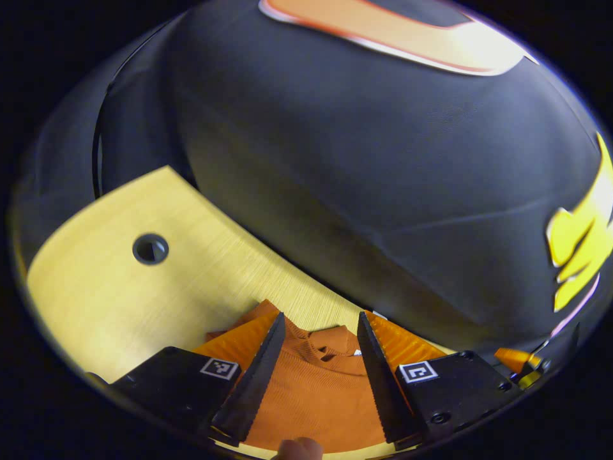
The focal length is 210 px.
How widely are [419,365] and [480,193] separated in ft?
0.468

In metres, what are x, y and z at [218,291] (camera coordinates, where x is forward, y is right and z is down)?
(0.260, -0.128, 0.096)

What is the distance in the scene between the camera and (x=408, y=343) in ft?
0.272

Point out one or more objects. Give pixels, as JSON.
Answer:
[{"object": "rust-orange knitted garment", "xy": [317, 390]}, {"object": "pale wooden desk", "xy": [113, 282]}]

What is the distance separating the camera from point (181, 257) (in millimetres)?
260

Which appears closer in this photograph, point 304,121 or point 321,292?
point 304,121

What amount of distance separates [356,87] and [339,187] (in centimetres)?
10.4

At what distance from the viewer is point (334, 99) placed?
12.5 cm

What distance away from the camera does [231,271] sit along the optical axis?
286mm

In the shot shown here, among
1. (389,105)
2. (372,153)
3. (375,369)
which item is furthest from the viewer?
(372,153)

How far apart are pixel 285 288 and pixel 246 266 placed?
71mm

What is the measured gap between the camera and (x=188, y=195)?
320 mm

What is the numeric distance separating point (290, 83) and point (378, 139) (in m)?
0.092

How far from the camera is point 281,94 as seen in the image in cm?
14.0

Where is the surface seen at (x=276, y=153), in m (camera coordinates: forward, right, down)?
(0.193, -0.032, -0.088)

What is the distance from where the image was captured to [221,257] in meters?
0.291

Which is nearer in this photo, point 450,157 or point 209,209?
point 450,157

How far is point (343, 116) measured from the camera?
0.133 meters
